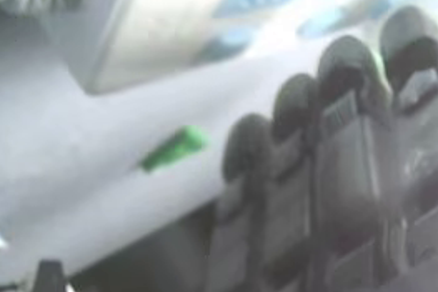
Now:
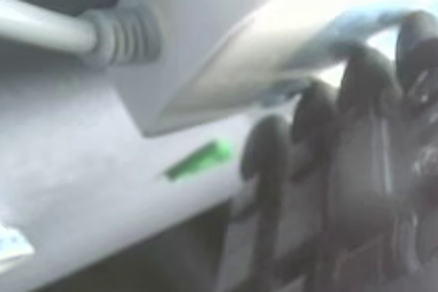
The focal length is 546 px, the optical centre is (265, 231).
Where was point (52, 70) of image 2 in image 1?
out of view
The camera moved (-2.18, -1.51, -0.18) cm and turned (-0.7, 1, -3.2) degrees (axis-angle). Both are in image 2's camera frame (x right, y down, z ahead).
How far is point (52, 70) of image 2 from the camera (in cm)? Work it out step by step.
Match in image 1: out of view, so can't triangulate
Depth by eye: about 16.6 cm
